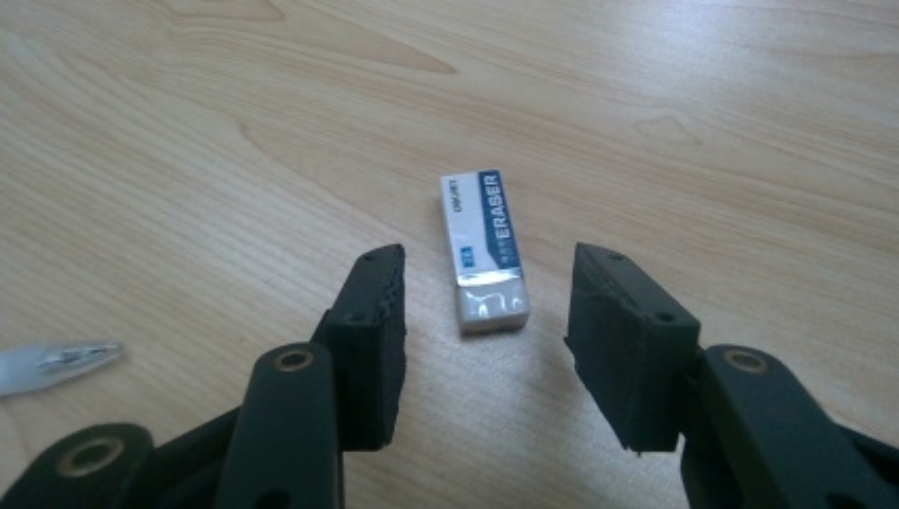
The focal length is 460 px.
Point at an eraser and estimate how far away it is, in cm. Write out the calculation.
Position in the image: (484, 253)
Opposite edges: (474, 173), (496, 329)
Size in pixels = sqrt((496 - 474)^2 + (329 - 173)^2) = 158 px
Actual size: about 4.4 cm
Distance = focal length * actual size / size in pixels = 460 * 4.4 / 158 = 12.8 cm
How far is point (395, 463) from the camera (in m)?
0.110
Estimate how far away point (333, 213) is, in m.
0.139
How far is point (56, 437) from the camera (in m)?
0.114
